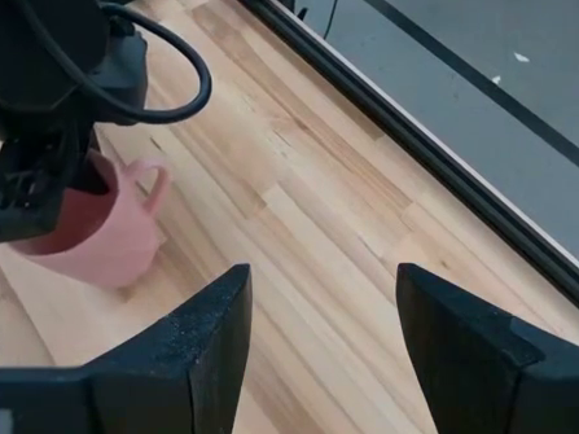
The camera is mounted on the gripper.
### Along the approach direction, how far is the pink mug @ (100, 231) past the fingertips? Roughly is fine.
0.16 m.

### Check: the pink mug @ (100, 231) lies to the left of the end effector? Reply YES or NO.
YES

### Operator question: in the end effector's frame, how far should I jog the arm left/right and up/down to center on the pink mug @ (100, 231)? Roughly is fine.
0.14 m left; 0.06 m down.

